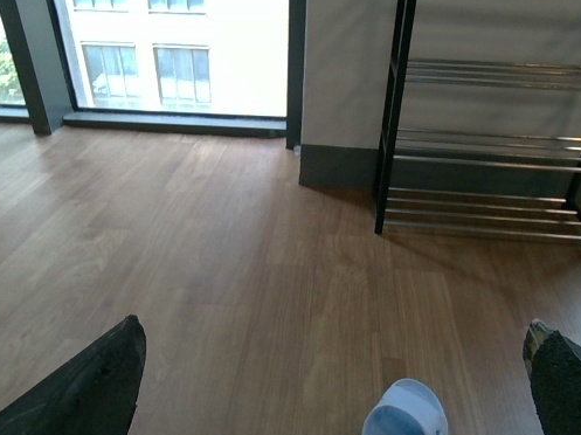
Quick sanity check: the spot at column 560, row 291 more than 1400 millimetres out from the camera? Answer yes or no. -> no
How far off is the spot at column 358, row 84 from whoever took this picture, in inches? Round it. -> 45 inches
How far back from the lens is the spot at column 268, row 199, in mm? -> 1220 millimetres
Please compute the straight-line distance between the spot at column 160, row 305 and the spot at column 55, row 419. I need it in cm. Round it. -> 81 centimetres
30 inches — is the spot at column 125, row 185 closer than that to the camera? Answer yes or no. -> no
